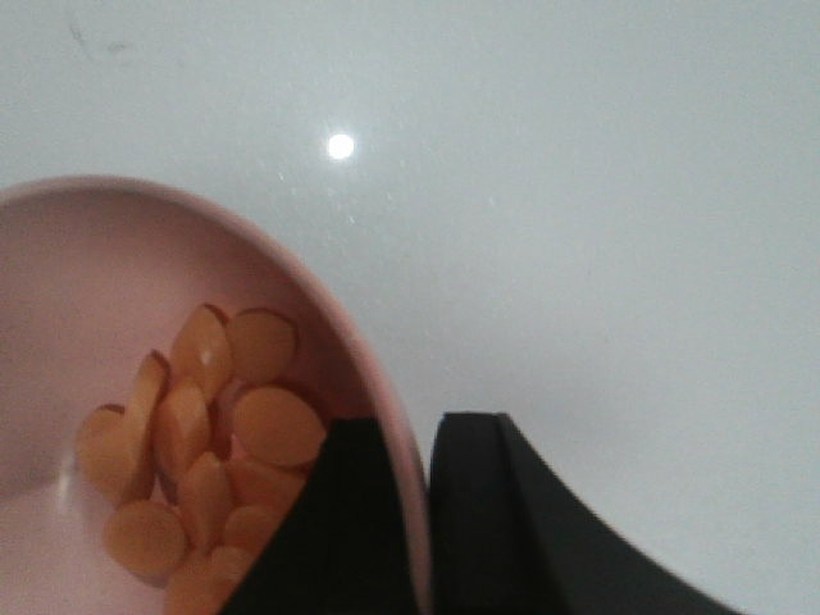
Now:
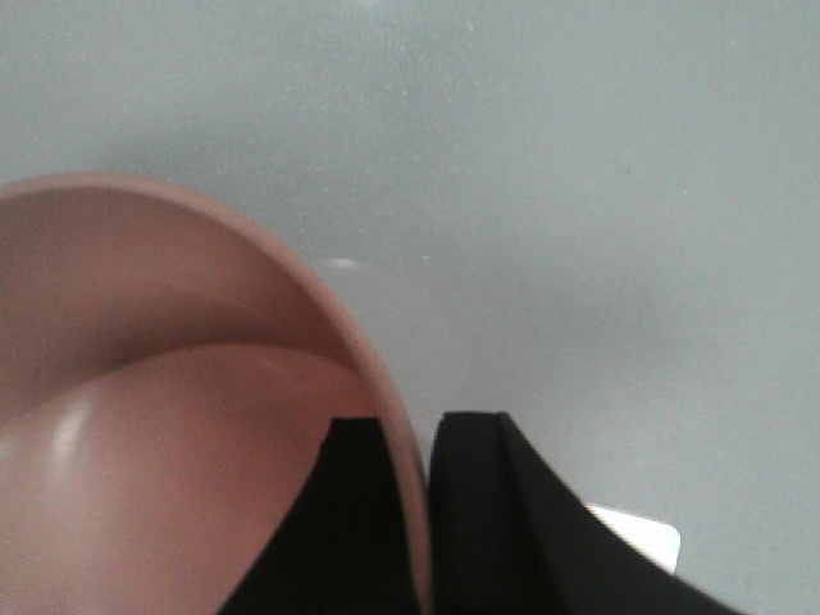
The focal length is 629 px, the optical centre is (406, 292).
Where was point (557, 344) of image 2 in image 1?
hidden
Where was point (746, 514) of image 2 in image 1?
out of view
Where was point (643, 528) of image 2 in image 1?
out of view
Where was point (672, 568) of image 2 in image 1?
out of view
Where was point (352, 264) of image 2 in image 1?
hidden
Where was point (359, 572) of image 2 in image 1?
on the gripper
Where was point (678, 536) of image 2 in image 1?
out of view
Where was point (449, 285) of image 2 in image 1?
hidden
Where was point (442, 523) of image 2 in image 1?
on the gripper
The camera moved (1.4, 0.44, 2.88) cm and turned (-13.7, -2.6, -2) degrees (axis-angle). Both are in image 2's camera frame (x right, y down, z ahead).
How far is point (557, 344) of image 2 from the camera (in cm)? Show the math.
In image 1: hidden, so can't triangulate
Estimated depth ≈ 18.4 cm
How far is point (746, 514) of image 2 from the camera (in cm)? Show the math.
In image 1: out of view, so can't triangulate
Estimated depth ≈ 17.5 cm
